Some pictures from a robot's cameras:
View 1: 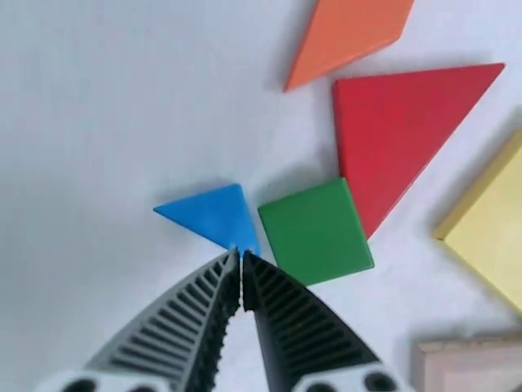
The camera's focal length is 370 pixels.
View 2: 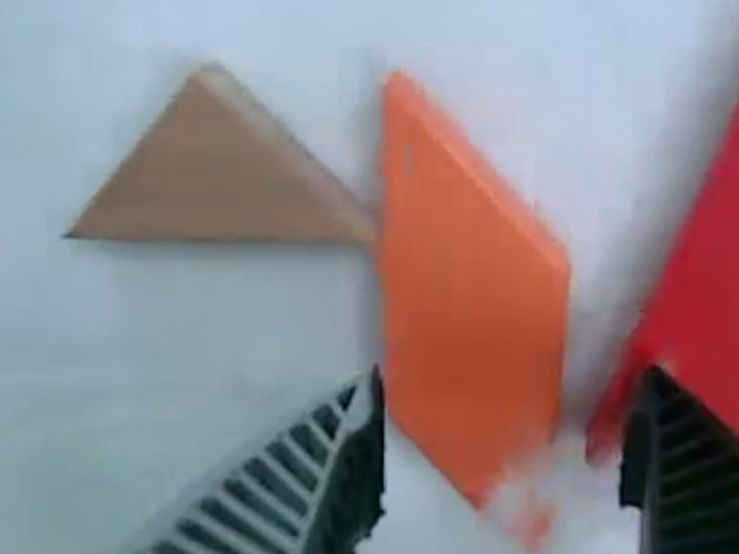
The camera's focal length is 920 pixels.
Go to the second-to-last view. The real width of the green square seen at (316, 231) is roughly 33 mm.
